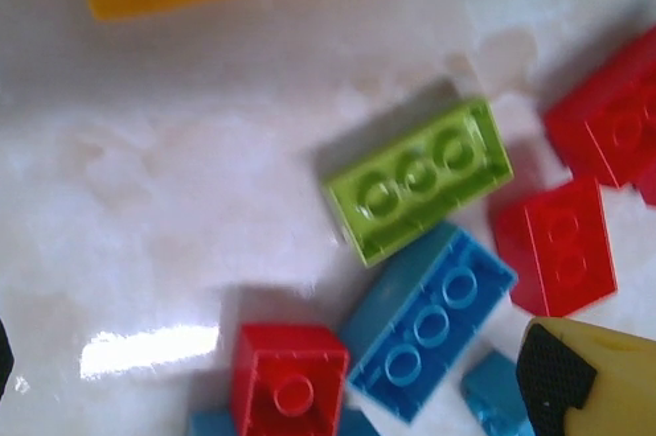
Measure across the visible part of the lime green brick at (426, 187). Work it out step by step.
Real size ≈ 3.3 cm
Opposite edges: (397, 137), (444, 217)
Apparent size = √((444 − 397)² + (217 − 137)²) = 93 px
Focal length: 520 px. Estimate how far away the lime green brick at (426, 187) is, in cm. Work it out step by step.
Distance = focal length × real size ÷ apparent size = 520 × 3.3 ÷ 93 = 18.5 cm
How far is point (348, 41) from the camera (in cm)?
17.6
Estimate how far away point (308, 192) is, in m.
0.180
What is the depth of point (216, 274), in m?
0.175
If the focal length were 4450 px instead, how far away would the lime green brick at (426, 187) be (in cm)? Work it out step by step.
Distance = focal length × real size ÷ apparent size = 4450 × 3.3 ÷ 93 = 157.9 cm
